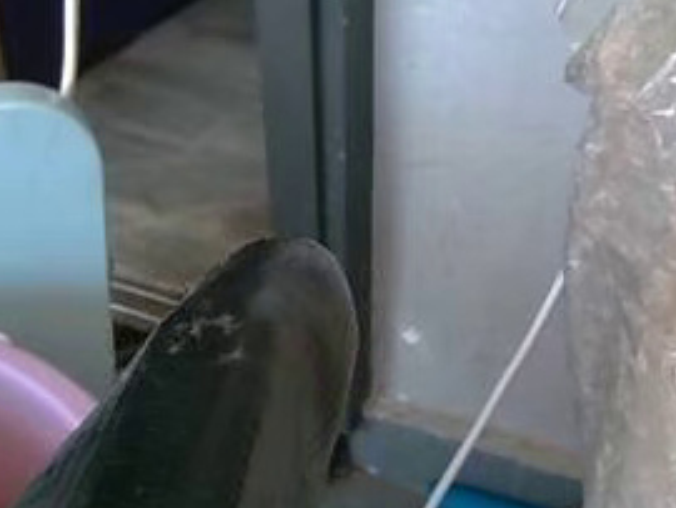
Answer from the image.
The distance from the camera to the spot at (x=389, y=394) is 105.3 cm.
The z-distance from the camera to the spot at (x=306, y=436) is 8.7 cm.
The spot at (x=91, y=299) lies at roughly 54.7 cm from the camera.
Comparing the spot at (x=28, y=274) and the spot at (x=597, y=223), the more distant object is the spot at (x=28, y=274).
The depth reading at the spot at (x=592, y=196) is 20.3 cm.
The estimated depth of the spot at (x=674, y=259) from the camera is 18.9 cm.
